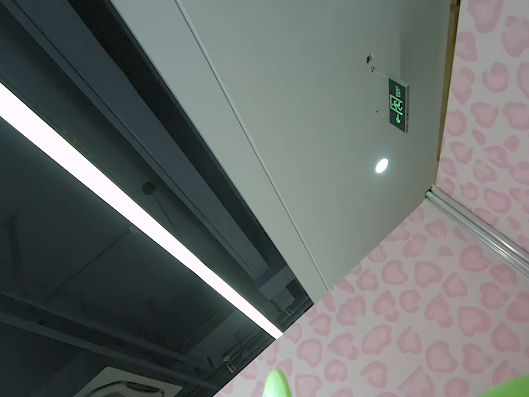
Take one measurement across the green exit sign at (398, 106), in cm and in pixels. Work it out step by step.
Real size ≈ 28.8 cm
Edge pixels: (398, 83), (399, 129)
Apparent size = √((399 − 398)² + (129 − 83)²) = 46 px
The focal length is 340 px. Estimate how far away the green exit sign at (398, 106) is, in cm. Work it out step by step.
Distance from the camera = focal length × real size ÷ apparent size = 340 × 28.8 ÷ 46 = 212.9 cm
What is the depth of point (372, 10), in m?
1.85
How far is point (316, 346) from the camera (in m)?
0.91
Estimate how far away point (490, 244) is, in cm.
87.0
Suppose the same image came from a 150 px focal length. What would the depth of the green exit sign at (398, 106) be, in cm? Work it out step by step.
Distance from the camera = focal length × real size ÷ apparent size = 150 × 28.8 ÷ 46 = 93.9 cm
